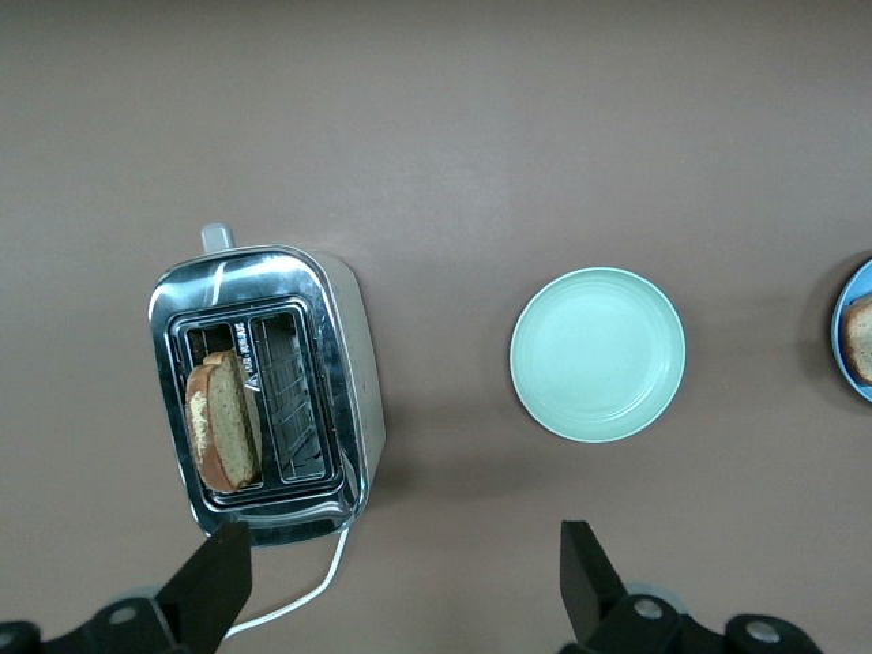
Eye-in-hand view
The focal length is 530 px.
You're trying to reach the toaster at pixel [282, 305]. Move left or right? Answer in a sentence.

The toaster at pixel [282, 305] is positioned to the gripper's left.

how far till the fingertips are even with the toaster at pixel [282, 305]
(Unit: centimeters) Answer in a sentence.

The forward offset of the toaster at pixel [282, 305] from the gripper's fingertips along the approach axis is 26.0cm.

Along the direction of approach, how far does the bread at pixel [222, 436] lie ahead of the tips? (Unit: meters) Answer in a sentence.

The gripper's remaining advance to be level with the bread at pixel [222, 436] is 0.229m.

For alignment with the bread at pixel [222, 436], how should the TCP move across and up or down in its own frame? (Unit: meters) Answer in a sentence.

The alignment correction needed for the bread at pixel [222, 436] in the end effector's frame is 0.154m left and 0.036m down.

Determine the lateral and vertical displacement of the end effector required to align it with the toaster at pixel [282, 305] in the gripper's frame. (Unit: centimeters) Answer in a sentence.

The alignment correction needed for the toaster at pixel [282, 305] in the gripper's own frame is 11.5cm left and 6.1cm up.

